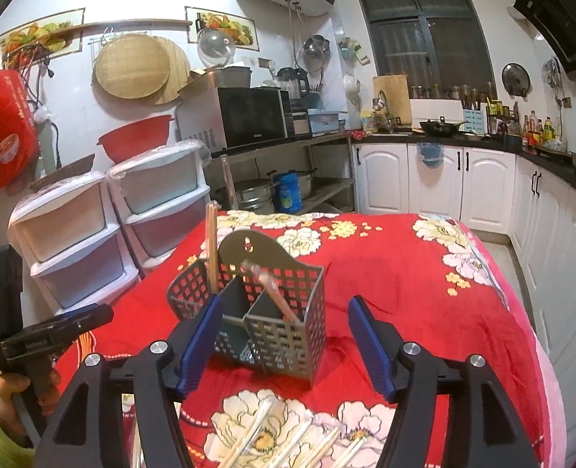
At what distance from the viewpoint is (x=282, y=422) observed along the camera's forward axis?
199mm

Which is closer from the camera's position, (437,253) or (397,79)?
(437,253)

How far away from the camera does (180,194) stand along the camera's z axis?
777 mm

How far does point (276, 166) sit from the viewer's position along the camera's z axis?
5.327ft

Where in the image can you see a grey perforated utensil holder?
(264, 312)

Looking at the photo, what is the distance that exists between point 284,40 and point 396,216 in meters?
1.771

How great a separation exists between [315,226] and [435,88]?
6.637 ft

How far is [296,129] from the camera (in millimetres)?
1196

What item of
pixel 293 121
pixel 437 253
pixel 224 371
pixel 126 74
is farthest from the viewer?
pixel 293 121

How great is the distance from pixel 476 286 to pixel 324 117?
1439 millimetres

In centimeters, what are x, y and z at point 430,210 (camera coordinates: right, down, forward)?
(103.7, -17.5, 155.2)

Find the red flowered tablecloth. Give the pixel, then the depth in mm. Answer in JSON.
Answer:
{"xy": [426, 296], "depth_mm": 323}

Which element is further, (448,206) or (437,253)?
(448,206)

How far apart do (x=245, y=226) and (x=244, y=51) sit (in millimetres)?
1320

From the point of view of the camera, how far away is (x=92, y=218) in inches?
21.63

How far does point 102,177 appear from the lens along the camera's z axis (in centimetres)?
53.7

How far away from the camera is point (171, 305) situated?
0.263 m

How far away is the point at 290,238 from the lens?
556mm

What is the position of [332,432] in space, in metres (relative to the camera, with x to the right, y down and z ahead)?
(0.046, 0.198, 0.179)
